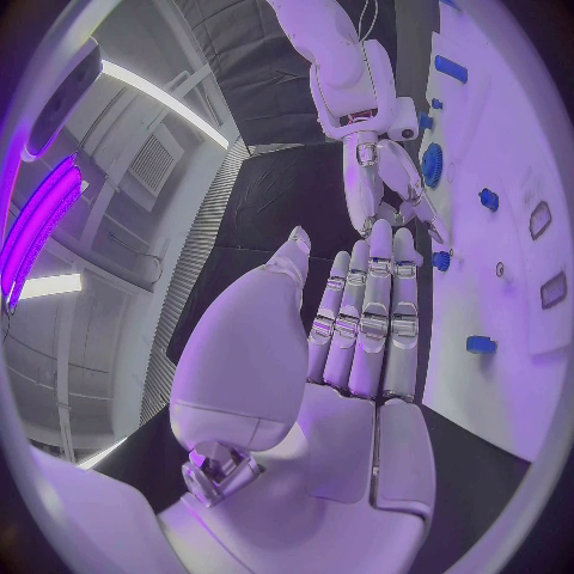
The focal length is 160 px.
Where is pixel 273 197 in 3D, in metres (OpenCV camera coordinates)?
(-0.116, -0.522, 1.078)

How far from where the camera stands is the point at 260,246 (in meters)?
1.000

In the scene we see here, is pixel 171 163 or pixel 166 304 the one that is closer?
pixel 166 304

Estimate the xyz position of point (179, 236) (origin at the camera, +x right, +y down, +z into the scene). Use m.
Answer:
(-1.271, -0.495, 1.586)

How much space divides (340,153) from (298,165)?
1.044 feet

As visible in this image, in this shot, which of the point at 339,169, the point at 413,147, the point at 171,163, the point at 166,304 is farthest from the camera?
the point at 171,163

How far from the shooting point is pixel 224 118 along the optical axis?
196.9 centimetres

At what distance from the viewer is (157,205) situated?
5.540 feet

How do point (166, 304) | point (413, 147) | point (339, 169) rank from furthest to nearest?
point (166, 304) > point (339, 169) > point (413, 147)

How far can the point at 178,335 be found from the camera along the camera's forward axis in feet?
3.287

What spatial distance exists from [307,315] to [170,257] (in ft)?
5.541

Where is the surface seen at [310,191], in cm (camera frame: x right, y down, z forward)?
(13.3, -50.4, 96.7)

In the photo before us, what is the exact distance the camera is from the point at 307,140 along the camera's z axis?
115.0cm

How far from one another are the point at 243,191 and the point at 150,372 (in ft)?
5.498

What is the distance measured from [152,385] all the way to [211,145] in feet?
8.690

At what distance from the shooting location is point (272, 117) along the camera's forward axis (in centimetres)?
106.3

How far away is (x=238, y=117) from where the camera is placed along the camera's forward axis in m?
1.103

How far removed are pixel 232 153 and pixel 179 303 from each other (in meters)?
1.606

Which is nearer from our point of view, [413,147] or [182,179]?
[413,147]

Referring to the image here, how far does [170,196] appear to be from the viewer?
1.728 metres

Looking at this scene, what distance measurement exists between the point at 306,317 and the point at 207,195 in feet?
5.528

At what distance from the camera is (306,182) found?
100.3 cm

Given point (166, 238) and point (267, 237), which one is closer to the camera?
point (267, 237)
